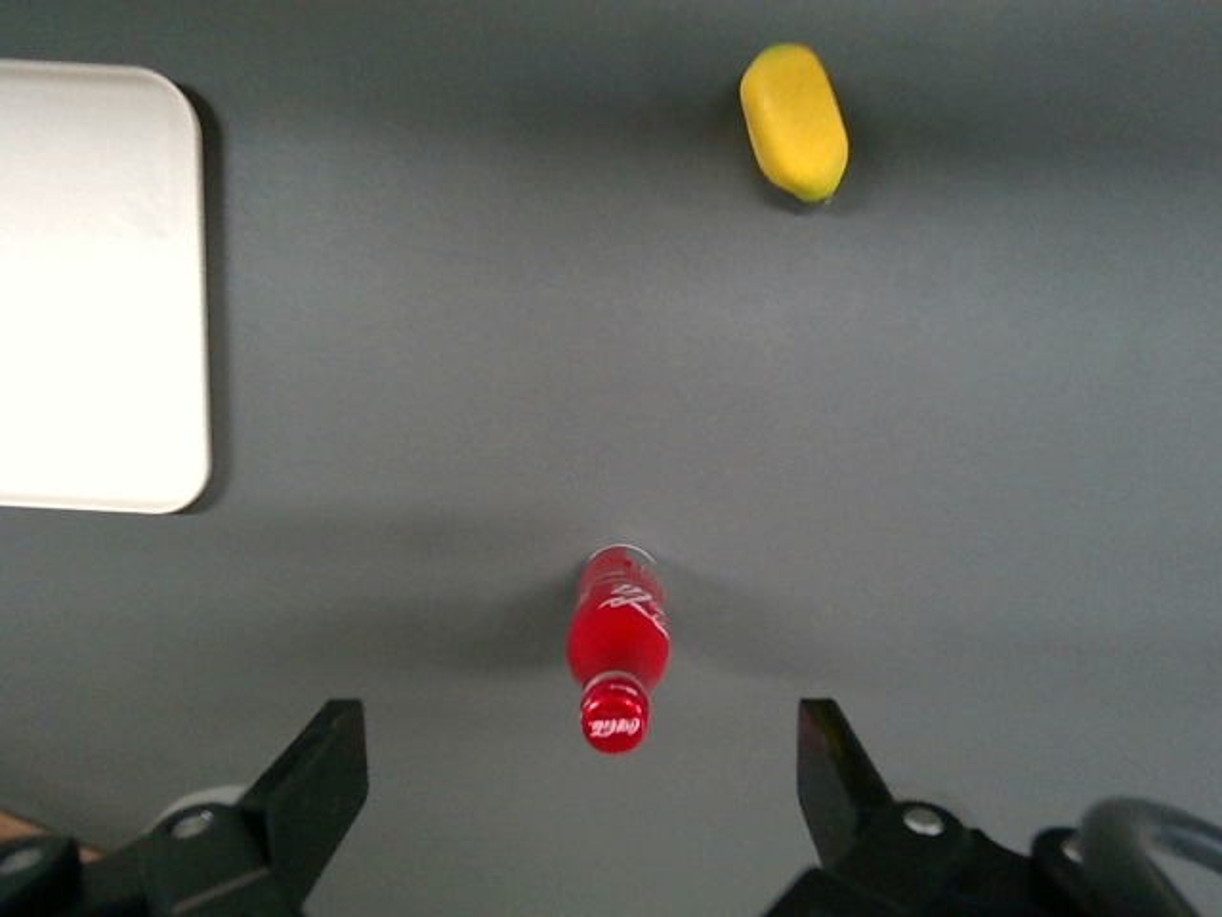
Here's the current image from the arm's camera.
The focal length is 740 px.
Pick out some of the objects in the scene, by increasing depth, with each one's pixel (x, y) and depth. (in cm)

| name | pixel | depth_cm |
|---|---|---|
| red bottle | [617, 642] | 33.9 |
| yellow mango | [797, 130] | 39.6 |
| white tray | [104, 373] | 45.8 |

